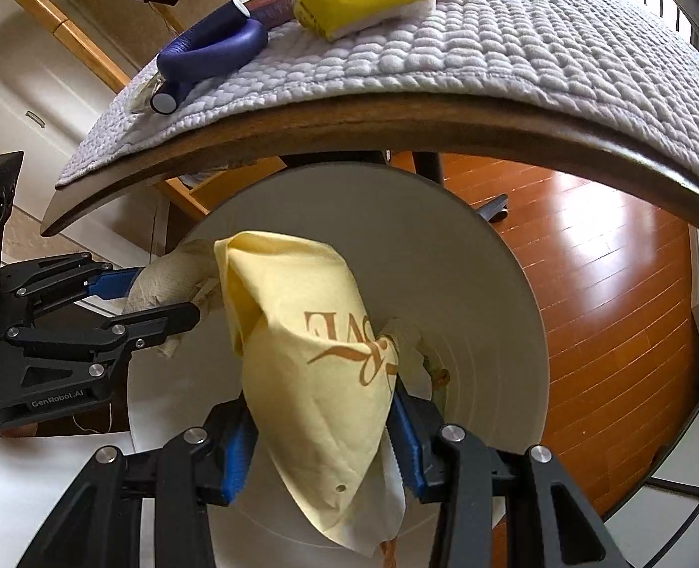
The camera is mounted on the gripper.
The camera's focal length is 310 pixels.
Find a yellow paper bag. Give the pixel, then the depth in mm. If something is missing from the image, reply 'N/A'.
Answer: <309, 347>, 79 millimetres
